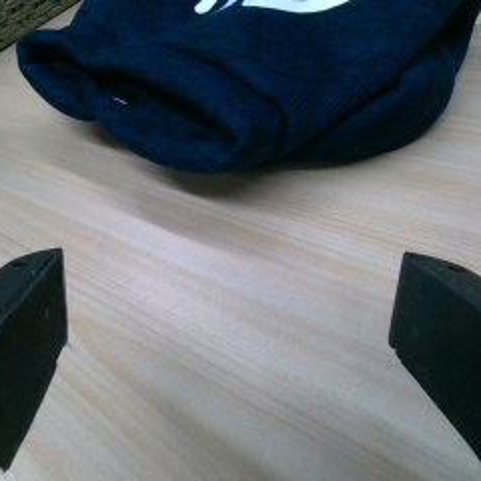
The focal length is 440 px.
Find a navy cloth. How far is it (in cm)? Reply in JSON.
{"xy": [247, 85], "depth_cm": 16.9}
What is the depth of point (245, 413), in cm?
12.5
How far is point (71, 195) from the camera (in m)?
0.214
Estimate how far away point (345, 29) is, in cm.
18.3
